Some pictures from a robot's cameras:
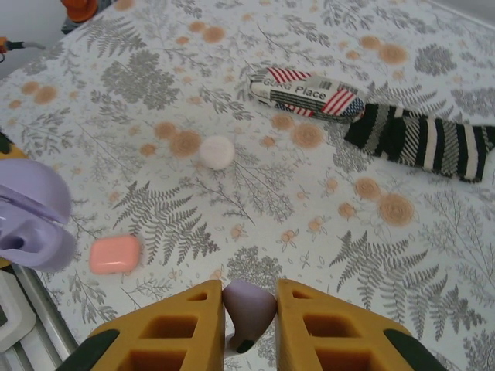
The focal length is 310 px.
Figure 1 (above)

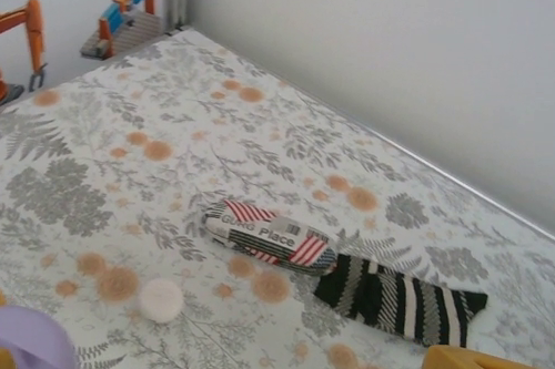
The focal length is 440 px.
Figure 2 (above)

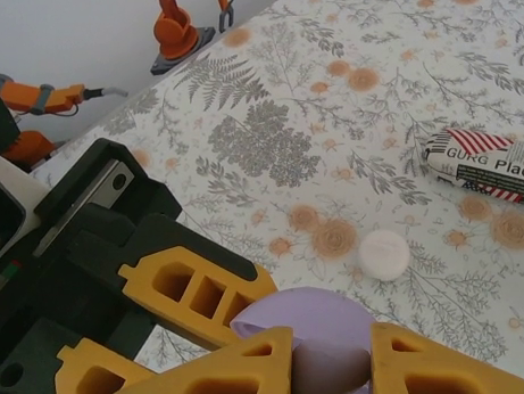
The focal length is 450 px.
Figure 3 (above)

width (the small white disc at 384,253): 5 centimeters
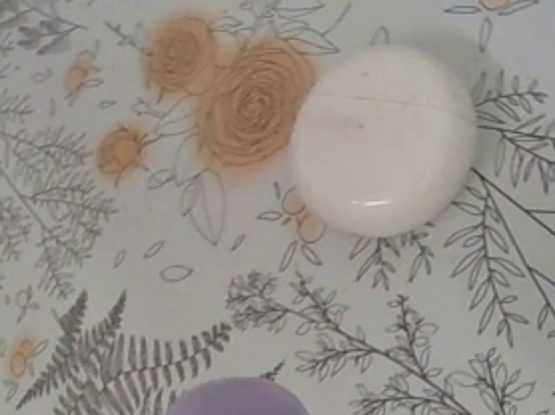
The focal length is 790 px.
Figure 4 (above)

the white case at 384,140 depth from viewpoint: 19 centimeters
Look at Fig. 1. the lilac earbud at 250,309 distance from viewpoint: 8 centimeters
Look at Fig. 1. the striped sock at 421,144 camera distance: 38 centimeters
